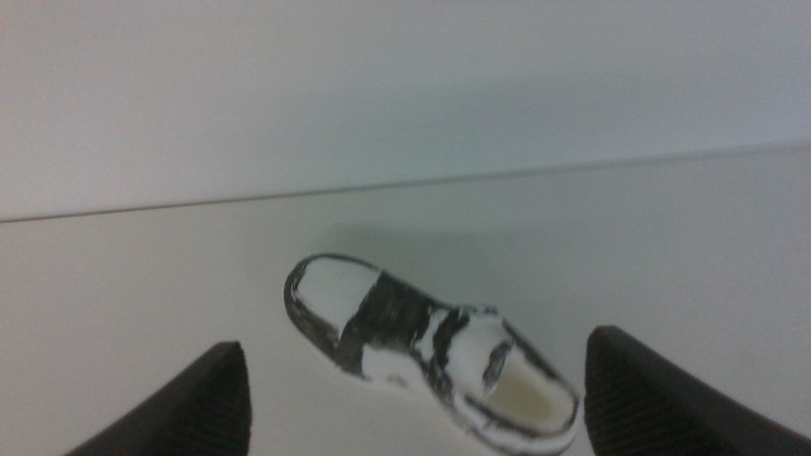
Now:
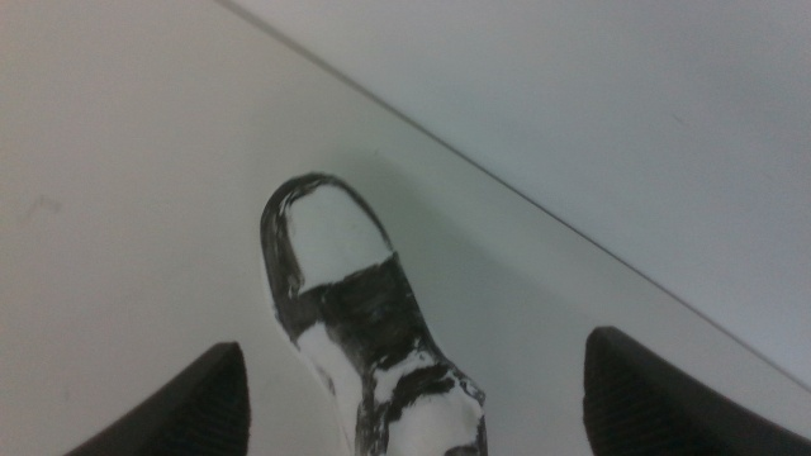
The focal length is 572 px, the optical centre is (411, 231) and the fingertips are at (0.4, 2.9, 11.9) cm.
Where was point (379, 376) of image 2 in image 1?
[419, 346]
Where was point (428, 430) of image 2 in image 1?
[470, 353]
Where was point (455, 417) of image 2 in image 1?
[483, 333]
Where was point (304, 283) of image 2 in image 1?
[338, 330]
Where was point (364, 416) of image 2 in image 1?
[427, 377]
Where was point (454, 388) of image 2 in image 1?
[471, 317]
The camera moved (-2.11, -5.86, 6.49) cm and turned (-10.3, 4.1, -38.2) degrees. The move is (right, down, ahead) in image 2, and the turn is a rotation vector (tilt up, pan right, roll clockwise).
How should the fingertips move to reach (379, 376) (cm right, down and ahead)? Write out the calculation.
Match in image 1: (419, 346)
Lens distortion: small
With the camera's turn undone = (419, 346) rotated by (10.3, -4.1, 38.2) degrees = (342, 217)
Parallax in y = 217 - 376 = -159 px
Pixels from centre = 217 - 231 = -14 px
Depth = (focal length × move down - pixels from centre × move ahead) / parallax = (572 × (-5.86) - (-14) × 6.49) / (-159) = (-3351.92 - (-90.86)) / (-159) = -3261.06 / (-159) = 20.5 cm
Right of the camera = (x - centre x) × depth / focal length = (379 - 411) × 20.5 / 572 = -1.1 cm
Down from the camera = (y - centre y) × depth / focal length = (376 - 231) × 20.5 / 572 = 5.2 cm
From the fingertips = (right, down, depth) - fingertips = (-1.1, 5.2, 20.5) - (0.4, 2.9, 11.9) = (-1.5, 2.3, 8.6) cm
Between the fingers? no
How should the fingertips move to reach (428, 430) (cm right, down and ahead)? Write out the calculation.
Match in image 1: (470, 353)
Lens distortion: small
With the camera's turn undone = (470, 353) rotated by (10.3, -4.1, 38.2) degrees = (378, 253)
Parallax in y = 253 - 430 = -177 px
Pixels from centre = 253 - 231 = 22 px
Depth = (focal length × move down - pixels from centre × move ahead) / parallax = (572 × (-5.86) - 22 × 6.49) / (-177) = (-3351.92 - 142.78) / (-177) = -3494.7 / (-177) = 19.7 cm
Right of the camera = (x - centre x) × depth / focal length = (428 - 411) × 19.7 / 572 = 0.6 cm
Down from the camera = (y - centre y) × depth / focal length = (430 - 231) × 19.7 / 572 = 6.9 cm
From the fingertips = (right, down, depth) - fingertips = (0.6, 6.9, 19.7) - (0.4, 2.9, 11.9) = (0.2, 4.0, 7.8) cm
Between the fingers? no
